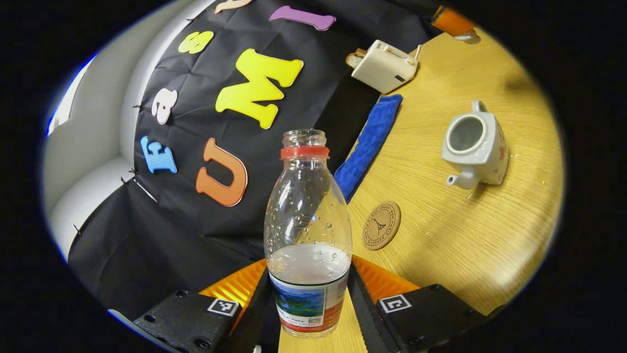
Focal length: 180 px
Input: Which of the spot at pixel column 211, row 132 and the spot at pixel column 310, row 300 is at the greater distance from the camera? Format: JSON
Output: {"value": "spot at pixel column 211, row 132"}
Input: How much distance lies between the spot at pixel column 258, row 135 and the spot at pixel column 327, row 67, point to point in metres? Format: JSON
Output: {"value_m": 0.39}
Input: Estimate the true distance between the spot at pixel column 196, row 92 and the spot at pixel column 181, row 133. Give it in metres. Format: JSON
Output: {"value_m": 0.24}
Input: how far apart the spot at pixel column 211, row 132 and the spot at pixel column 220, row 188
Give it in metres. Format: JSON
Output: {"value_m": 0.28}
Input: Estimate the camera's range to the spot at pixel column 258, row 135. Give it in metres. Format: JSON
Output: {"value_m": 0.60}
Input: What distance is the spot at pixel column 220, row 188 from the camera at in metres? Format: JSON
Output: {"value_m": 0.67}
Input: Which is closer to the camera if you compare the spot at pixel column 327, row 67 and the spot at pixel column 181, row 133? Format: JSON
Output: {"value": "spot at pixel column 327, row 67"}
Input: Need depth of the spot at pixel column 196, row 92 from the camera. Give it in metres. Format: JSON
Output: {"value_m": 0.57}
